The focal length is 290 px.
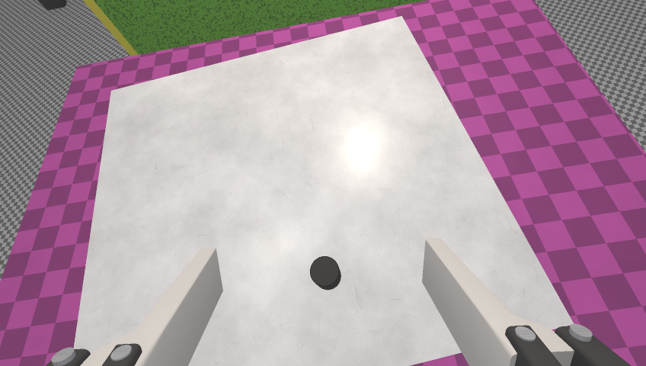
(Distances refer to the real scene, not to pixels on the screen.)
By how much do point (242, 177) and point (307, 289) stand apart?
136 millimetres

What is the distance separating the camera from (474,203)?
0.269 metres

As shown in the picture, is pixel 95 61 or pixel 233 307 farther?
pixel 95 61

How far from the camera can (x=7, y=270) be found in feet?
0.971

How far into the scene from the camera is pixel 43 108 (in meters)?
1.388

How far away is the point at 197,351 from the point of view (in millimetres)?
241

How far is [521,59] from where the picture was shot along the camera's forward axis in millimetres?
339

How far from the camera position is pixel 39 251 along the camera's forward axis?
301mm

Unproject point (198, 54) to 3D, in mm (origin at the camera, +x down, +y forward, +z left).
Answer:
(-182, 407, 177)

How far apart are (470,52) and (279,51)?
0.794 feet

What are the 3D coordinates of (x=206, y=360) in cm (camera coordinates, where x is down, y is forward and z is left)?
(14.6, 23.7, 9.7)

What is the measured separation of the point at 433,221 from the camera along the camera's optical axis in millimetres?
265

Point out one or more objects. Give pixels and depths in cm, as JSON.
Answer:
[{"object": "cylinder", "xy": [325, 273], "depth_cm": 22.9}]

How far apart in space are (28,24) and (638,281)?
2.717 metres

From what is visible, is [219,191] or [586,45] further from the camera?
[586,45]

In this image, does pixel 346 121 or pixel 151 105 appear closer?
pixel 346 121

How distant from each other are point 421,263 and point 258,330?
15.1cm

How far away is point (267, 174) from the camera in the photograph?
1.008ft
